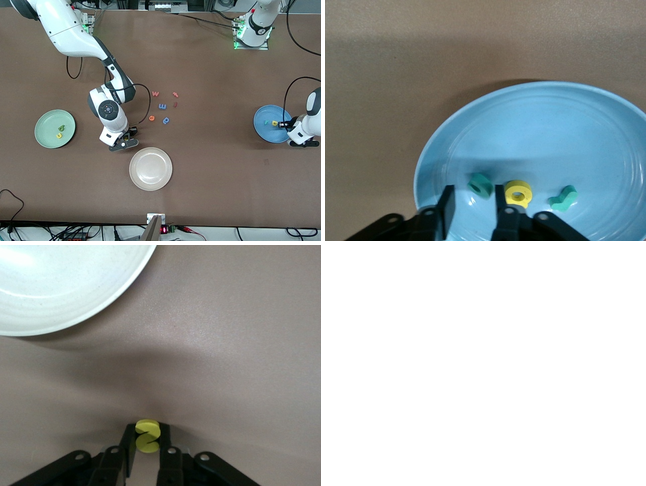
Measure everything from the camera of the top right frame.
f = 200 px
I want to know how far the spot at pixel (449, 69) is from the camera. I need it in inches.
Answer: 5.5 inches
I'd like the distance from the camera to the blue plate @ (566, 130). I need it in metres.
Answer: 0.152 metres
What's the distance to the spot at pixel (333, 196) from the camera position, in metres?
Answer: 0.196 metres
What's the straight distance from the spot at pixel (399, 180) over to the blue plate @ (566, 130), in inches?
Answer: 6.2 inches
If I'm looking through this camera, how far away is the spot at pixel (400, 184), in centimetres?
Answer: 18.6 centimetres
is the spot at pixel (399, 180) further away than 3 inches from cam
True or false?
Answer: true
